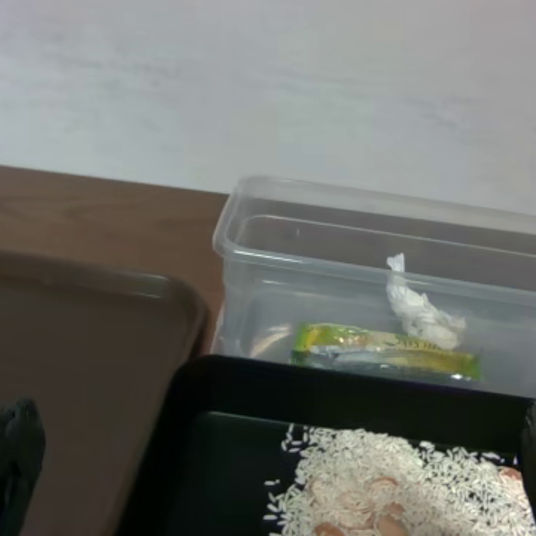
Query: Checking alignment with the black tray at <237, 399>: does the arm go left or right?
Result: Left
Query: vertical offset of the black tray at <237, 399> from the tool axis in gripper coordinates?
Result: Down 13.4 cm
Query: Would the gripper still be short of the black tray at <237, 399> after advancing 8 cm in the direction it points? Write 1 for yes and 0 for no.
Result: 1
